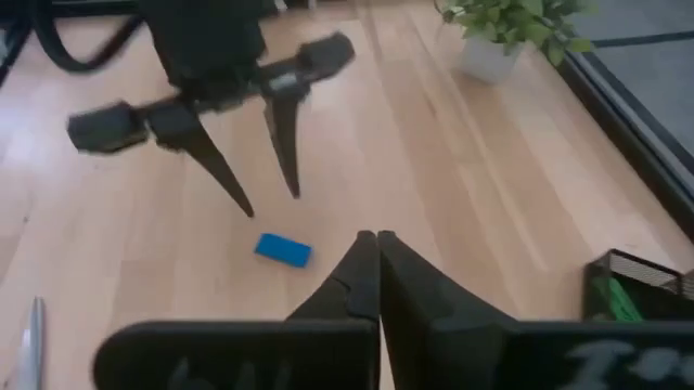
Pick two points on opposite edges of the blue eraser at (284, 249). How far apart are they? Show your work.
Actual span ≈ 4.7 cm
Edges: (260, 241), (308, 258)
Span in the image = √((308 − 260)² + (258 − 241)²) = 51 px
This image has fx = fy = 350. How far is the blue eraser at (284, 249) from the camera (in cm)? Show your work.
Depth = focal length × actual span / span in the image = 350 × 4.7 / 51 = 32.3 cm
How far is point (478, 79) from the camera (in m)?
0.456
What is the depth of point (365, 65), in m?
0.468
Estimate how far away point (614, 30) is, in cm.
203.3
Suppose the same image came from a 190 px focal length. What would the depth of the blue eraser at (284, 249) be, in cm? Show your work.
Depth = focal length × actual span / span in the image = 190 × 4.7 / 51 = 17.5 cm
